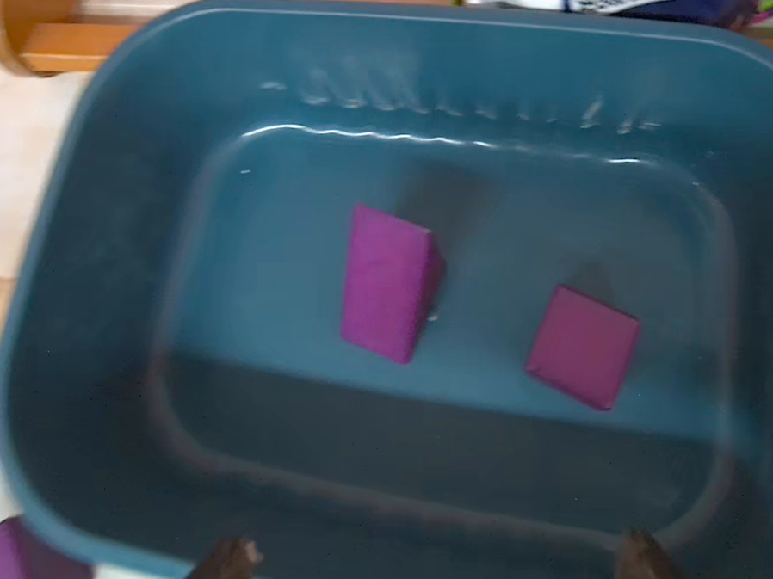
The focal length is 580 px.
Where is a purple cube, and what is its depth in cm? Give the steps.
Location: (581, 347)
Edge pixels: (538, 330), (627, 367)
Size in pixels = sqrt((627 - 538)^2 + (367 - 330)^2) = 96 px
Physical size ≈ 3.0 cm
Distance from the camera = focal length * physical size / size in pixels = 580 * 3.0 / 96 = 18.1 cm
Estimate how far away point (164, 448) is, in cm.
21.7
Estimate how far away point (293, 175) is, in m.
0.246
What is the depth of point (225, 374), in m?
0.227
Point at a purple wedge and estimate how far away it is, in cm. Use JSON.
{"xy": [388, 286], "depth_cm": 20.3}
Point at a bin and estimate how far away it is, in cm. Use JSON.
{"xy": [96, 275], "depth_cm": 20.4}
